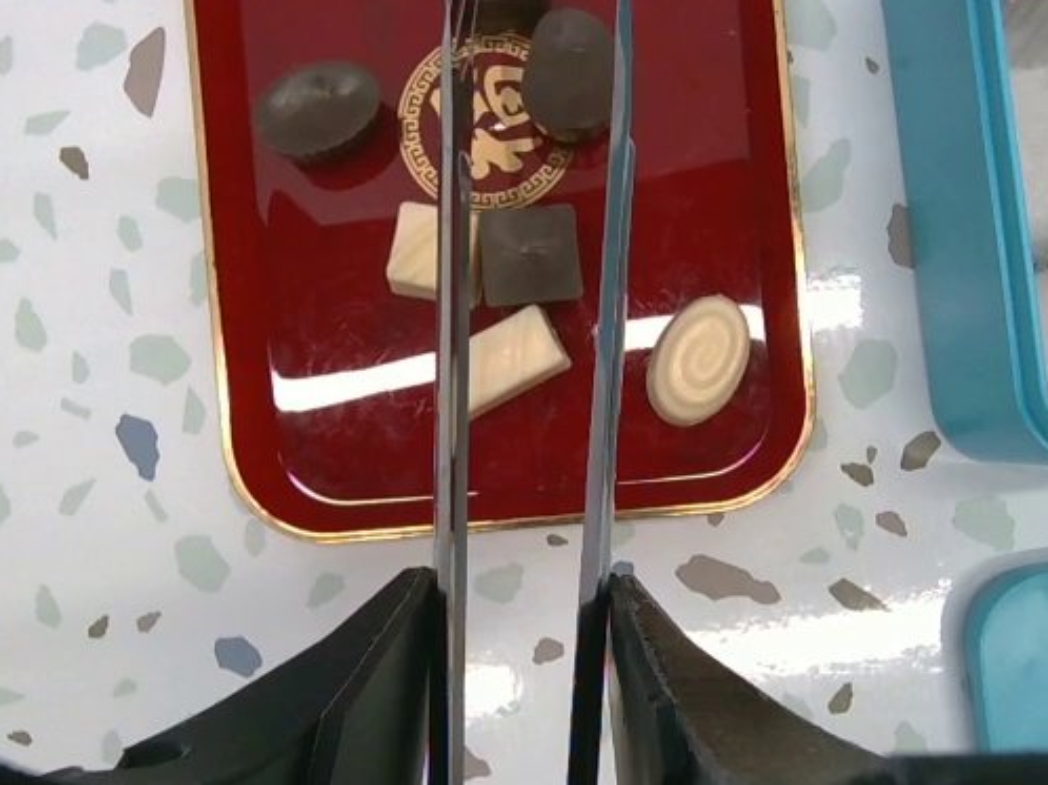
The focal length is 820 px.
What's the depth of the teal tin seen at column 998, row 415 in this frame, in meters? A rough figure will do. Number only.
0.20
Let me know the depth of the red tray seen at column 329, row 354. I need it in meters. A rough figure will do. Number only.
0.25
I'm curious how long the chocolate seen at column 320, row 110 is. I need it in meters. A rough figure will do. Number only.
0.04
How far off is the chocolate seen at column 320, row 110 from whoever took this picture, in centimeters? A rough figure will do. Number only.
23
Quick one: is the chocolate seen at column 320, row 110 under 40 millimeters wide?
Yes.
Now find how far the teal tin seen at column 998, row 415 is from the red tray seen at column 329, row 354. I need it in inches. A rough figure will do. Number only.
7
